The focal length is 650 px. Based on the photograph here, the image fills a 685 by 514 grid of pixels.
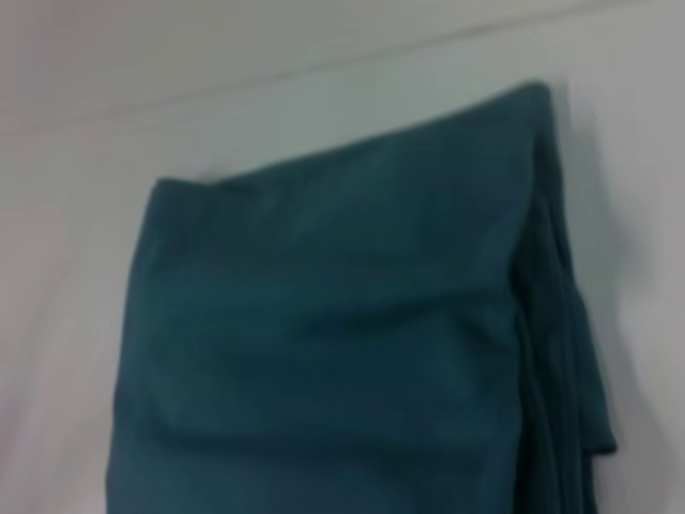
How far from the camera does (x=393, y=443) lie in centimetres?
29.4

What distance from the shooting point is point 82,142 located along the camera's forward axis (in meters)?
0.527

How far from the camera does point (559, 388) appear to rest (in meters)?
0.270

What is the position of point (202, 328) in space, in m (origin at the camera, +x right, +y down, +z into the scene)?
(-0.084, 0.039, 0.371)

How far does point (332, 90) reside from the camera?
40.6 cm

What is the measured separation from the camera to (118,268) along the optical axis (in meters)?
0.452

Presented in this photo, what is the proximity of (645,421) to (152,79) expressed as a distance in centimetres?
42.1

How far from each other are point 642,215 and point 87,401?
0.346m

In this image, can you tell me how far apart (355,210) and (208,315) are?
105 millimetres

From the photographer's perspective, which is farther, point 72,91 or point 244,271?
point 72,91

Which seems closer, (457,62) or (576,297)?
(576,297)

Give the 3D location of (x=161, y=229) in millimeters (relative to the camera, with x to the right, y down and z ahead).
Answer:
(-121, -19, 417)

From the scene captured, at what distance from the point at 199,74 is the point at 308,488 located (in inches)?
12.36

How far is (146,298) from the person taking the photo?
1.317 feet

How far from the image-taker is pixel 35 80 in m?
0.603

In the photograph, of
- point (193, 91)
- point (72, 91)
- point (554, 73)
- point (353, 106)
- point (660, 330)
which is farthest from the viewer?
point (72, 91)

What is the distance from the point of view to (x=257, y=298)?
35.5 centimetres
